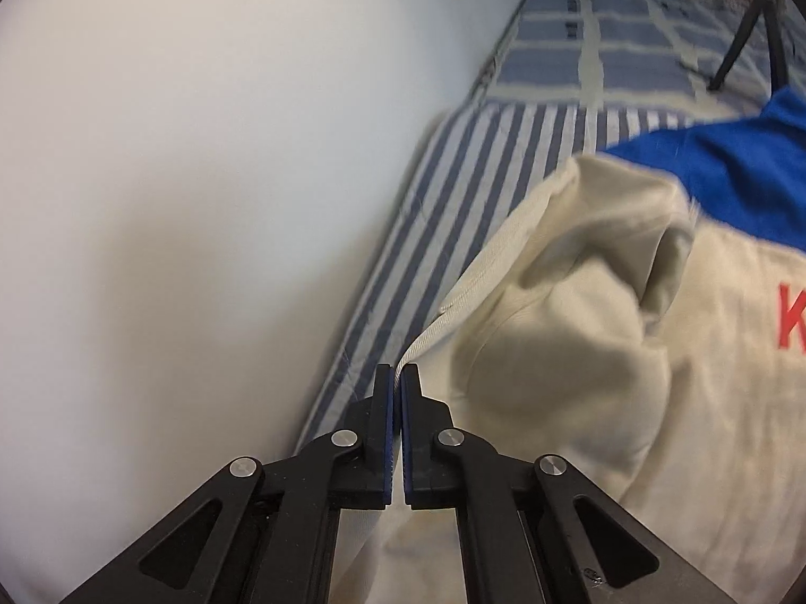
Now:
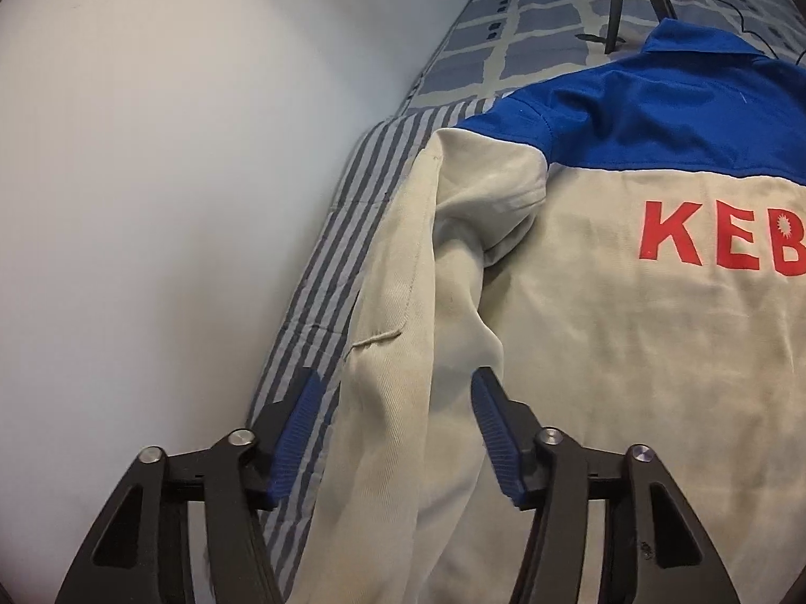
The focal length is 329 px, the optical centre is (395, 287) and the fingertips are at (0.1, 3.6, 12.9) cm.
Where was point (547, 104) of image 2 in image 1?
[683, 146]
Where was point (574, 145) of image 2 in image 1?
[717, 200]
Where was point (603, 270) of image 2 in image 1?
[754, 358]
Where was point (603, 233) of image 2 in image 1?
[751, 313]
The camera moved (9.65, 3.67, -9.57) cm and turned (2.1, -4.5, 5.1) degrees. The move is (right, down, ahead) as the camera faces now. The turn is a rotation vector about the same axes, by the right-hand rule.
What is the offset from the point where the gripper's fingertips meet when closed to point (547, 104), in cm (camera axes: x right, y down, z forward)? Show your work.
Same point in image 1: (683, 146)
Lens distortion: too large to triangulate
Estimated depth: about 23.1 cm
Right of the camera: about 13.2 cm
Down from the camera: about -15.9 cm
From the fingertips = (right, down, depth) - fingertips = (13.2, -15.9, 23.1) - (0.1, 3.6, 12.9) = (13.1, -19.5, 10.2) cm
Between the fingers? no
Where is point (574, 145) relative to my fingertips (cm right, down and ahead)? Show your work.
Same point in image 1: (717, 200)
Lens distortion: too large to triangulate
Estimated depth: about 22.5 cm
Right of the camera: about 14.9 cm
Down from the camera: about -11.9 cm
From the fingertips = (right, down, depth) - fingertips = (14.9, -11.9, 22.5) - (0.1, 3.6, 12.9) = (14.8, -15.5, 9.6) cm
Between the fingers? no
